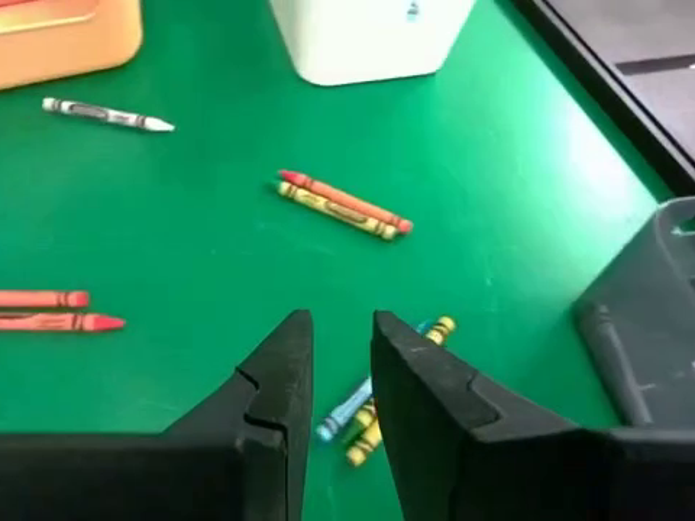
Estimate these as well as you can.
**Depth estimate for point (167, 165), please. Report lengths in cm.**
30.1

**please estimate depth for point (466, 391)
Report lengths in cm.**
7.1

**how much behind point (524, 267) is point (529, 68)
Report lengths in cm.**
10.2

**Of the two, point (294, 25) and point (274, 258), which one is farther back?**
point (294, 25)

